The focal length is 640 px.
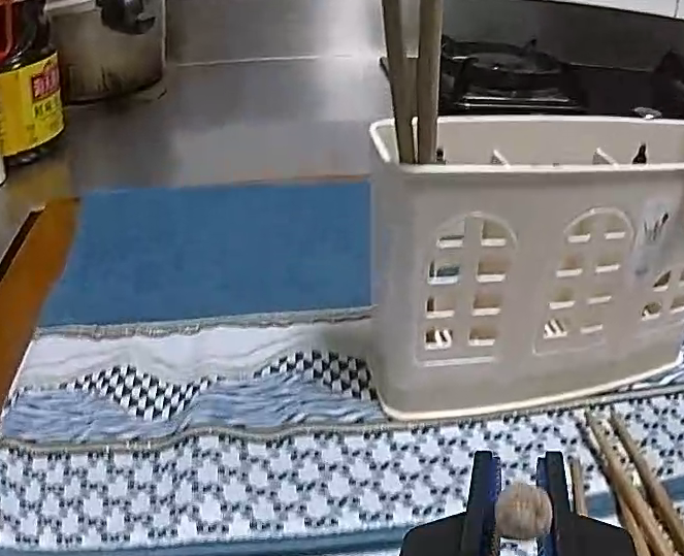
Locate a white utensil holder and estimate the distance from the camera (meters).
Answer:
[545, 272], 0.287 meters

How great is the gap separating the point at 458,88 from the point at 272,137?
279 millimetres

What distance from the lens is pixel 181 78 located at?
95.2 cm

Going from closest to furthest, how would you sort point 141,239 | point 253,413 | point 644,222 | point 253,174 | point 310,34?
point 644,222 < point 253,413 < point 141,239 < point 253,174 < point 310,34

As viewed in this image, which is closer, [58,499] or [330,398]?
[58,499]

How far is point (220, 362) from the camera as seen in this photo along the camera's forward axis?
0.371 meters

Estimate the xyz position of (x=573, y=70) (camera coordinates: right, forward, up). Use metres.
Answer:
(0.316, 0.833, 0.302)

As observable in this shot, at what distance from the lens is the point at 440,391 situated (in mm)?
324

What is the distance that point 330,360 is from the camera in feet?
1.222

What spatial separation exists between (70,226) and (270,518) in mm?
366

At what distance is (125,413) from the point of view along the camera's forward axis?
338 millimetres

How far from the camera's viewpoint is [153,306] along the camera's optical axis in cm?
41.9

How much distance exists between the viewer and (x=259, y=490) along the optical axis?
0.292 m

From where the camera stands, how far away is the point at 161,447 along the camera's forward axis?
1.049 feet

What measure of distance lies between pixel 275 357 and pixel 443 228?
14.9 cm

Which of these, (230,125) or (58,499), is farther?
(230,125)

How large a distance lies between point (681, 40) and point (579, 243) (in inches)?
42.13

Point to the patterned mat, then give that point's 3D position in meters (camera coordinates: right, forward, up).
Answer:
(184, 489), at (-0.081, 0.292, -0.099)

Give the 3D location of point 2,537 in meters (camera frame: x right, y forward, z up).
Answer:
(-0.176, 0.263, -0.119)
